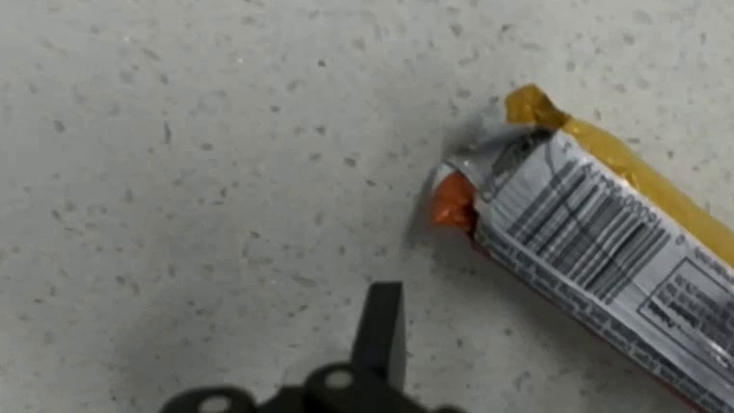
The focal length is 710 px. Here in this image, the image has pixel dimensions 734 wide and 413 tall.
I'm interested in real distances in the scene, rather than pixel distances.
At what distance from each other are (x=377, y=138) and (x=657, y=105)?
0.245ft

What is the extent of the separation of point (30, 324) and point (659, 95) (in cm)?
20.3

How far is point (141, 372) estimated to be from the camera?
0.239m

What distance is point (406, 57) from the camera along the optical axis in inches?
7.28

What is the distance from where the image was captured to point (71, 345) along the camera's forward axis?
24.0cm

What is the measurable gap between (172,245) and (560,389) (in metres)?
0.126

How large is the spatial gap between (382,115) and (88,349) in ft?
0.414

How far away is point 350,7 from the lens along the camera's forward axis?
18.3 cm

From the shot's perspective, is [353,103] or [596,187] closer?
[596,187]

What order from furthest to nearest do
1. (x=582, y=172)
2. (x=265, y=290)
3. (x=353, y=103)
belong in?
(x=265, y=290) → (x=353, y=103) → (x=582, y=172)

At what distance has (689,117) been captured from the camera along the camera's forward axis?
0.176 meters

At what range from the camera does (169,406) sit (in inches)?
4.46

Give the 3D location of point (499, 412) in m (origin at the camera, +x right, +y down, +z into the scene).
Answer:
(0.042, 0.066, 0.220)

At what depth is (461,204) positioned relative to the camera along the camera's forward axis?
17.9cm

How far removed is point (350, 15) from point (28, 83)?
0.092 meters

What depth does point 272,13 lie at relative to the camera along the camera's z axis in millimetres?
188

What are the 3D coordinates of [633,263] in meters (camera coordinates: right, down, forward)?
(0.065, 0.014, 0.166)

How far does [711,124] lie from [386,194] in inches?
3.51

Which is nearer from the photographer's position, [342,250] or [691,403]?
[691,403]

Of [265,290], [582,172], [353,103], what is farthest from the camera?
[265,290]

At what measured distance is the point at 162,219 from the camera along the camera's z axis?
0.216m

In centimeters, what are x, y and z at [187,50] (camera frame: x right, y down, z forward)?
(-4.6, -4.1, 19.6)

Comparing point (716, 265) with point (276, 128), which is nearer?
point (716, 265)
